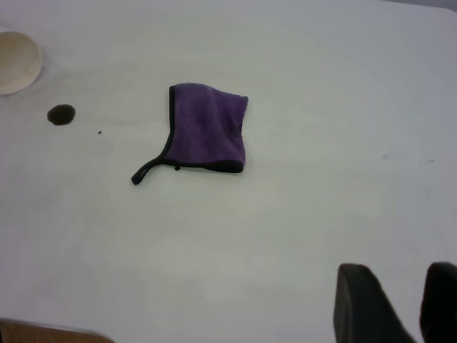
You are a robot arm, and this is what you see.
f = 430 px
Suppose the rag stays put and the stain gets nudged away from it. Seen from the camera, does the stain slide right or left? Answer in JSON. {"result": "left"}
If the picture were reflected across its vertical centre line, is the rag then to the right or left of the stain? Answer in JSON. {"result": "left"}
